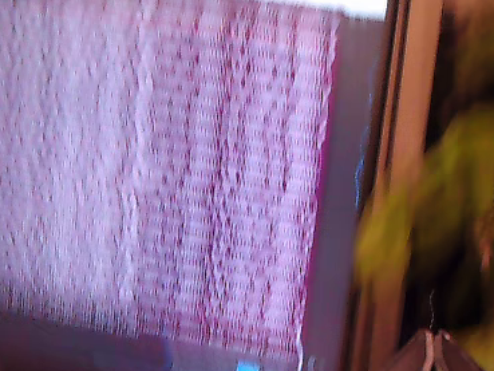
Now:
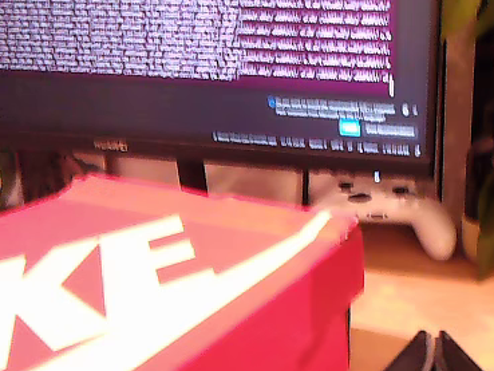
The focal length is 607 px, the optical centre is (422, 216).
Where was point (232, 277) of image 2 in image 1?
out of view
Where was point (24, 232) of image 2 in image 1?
out of view
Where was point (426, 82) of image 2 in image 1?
out of view
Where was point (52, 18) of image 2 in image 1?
out of view
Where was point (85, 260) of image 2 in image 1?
out of view
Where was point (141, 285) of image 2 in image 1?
out of view
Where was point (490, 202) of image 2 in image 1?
out of view
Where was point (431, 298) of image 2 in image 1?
out of view
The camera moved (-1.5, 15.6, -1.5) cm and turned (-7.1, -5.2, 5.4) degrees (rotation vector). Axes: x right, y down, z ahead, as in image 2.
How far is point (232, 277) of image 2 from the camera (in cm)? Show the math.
Match in image 1: out of view, so can't triangulate
Depth ≈ 30.5 cm
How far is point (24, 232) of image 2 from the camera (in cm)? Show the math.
Match in image 1: out of view, so can't triangulate
Depth ≈ 35.6 cm
